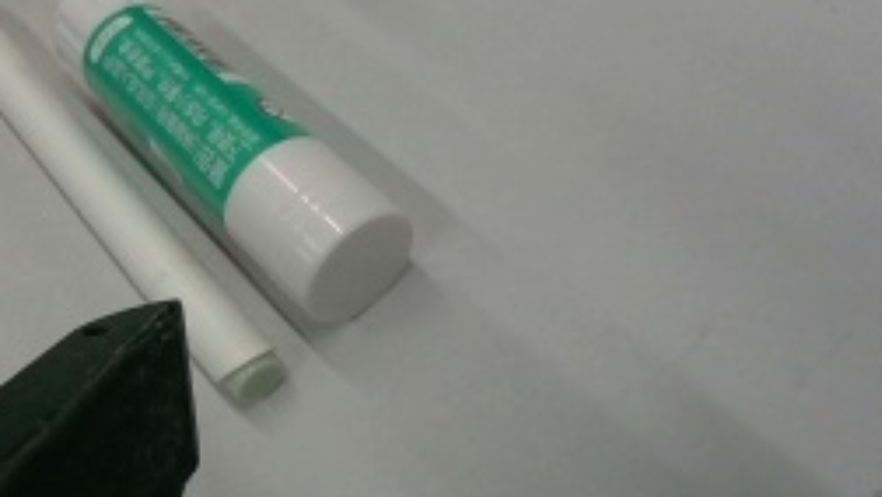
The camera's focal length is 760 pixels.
Operator: Determine whether the glue stick at pixel (x=257, y=180) is narrower than 2 in. Write 1 for yes and 0 for no.
Robot: 1
Operator: Tell me the distance from the camera to the thin white stick at pixel (x=232, y=355). (in inches) A rough figure will do. Number only.
Robot: 5
Operator: What's the distance from my viewpoint to the glue stick at pixel (x=257, y=180), in inches? A rough figure will do. Number only.
Robot: 5
